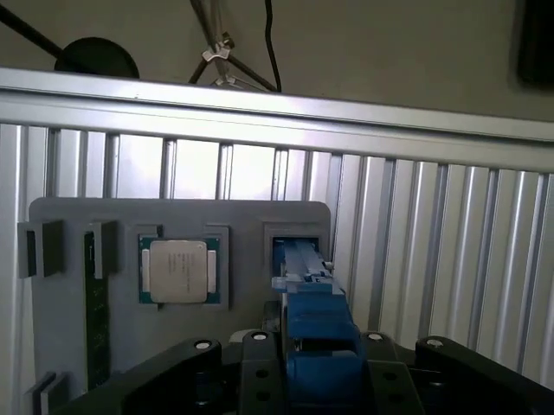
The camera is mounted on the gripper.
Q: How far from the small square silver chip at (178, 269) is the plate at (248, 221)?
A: Roughly 5.6 cm.
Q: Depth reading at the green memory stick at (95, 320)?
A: The camera is 22.4 cm from the green memory stick at (95, 320).
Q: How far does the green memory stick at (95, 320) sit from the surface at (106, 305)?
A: Just about 1.3 cm.
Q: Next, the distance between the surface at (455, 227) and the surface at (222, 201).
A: The distance is about 17.5 cm.
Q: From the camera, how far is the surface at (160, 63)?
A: About 103.5 cm from the camera.
